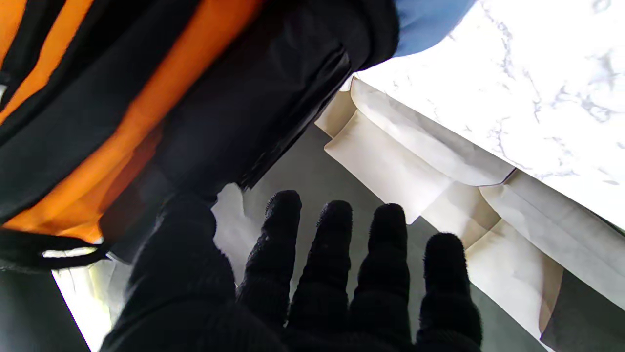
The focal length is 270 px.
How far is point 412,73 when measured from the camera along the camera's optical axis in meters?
0.368

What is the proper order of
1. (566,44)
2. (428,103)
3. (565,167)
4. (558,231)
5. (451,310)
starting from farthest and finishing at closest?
(558,231) > (428,103) > (565,167) > (566,44) > (451,310)

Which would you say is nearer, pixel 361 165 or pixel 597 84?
pixel 597 84

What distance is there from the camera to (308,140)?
76.7 centimetres

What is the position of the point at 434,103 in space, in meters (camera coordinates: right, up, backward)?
(0.191, 0.124, -0.397)

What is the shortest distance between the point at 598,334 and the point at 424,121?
21.11 inches

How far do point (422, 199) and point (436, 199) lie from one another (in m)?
0.032

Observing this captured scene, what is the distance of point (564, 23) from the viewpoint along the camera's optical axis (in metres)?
0.177

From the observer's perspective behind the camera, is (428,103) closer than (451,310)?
No

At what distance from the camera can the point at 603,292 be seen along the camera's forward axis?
1.641 ft

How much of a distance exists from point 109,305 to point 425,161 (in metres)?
1.055

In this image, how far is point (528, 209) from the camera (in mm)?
553

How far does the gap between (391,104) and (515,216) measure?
0.374m

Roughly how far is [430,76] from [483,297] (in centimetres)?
49.1

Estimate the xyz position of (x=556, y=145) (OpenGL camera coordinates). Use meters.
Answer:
(0.273, 0.045, -0.288)

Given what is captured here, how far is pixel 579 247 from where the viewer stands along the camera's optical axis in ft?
1.698

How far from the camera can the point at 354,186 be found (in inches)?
27.91

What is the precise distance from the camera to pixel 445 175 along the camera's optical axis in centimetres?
63.0

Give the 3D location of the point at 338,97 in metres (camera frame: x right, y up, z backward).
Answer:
(0.092, 0.260, -0.774)

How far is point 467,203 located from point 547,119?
1.233 feet

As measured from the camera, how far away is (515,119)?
0.298m

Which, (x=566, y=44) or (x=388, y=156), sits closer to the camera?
(x=566, y=44)

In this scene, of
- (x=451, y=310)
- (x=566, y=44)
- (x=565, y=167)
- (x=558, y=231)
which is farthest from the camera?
(x=558, y=231)
